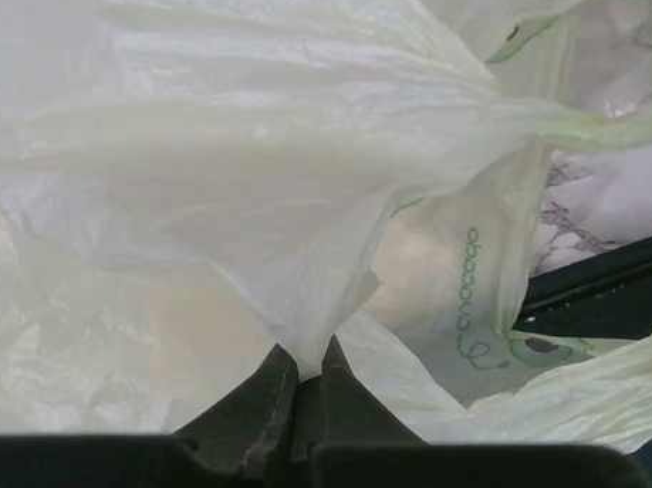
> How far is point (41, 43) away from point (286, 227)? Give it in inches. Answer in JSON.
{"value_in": 6}
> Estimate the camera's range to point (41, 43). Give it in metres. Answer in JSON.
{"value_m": 0.30}
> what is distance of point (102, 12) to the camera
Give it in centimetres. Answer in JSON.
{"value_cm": 29}
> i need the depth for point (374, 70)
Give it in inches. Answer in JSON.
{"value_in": 11}
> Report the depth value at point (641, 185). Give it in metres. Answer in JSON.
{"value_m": 0.35}
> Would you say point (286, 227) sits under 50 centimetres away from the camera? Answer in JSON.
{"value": true}
